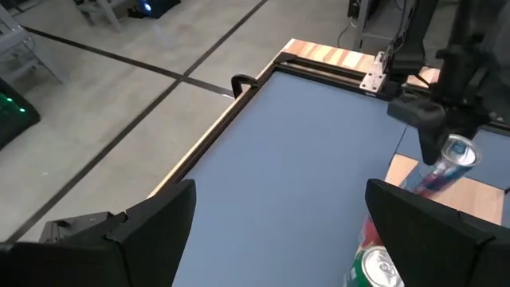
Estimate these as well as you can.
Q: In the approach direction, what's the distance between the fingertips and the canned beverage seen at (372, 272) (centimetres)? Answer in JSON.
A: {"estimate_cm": 16}
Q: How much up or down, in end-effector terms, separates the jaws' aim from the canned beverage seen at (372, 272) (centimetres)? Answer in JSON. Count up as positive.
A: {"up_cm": -21}
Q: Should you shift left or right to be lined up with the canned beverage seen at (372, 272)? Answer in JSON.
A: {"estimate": "right"}
